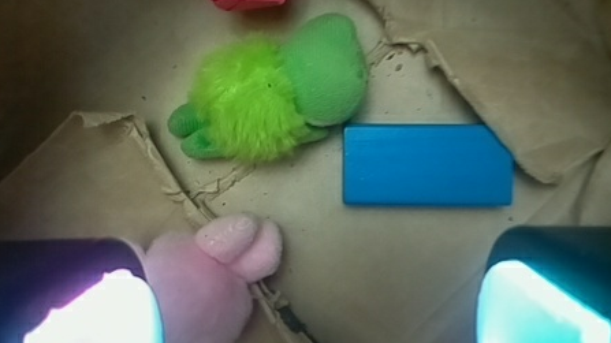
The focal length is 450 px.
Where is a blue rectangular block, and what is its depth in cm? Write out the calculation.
Location: (425, 164)
Opposite edges: (343, 166), (514, 166)
Apparent span = 514 − 343 = 171 px
Real span ≈ 5.7 cm
Depth = focal length × real span ÷ apparent span = 450 × 5.7 ÷ 171 = 15.0 cm
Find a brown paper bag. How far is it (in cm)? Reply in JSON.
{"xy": [10, 48], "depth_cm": 14.5}
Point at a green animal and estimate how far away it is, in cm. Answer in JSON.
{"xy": [275, 93], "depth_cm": 13.8}
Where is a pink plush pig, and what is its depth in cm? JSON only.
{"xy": [208, 289], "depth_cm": 13.0}
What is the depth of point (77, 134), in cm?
16.1
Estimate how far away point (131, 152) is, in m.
0.163
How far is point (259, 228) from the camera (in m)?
0.145
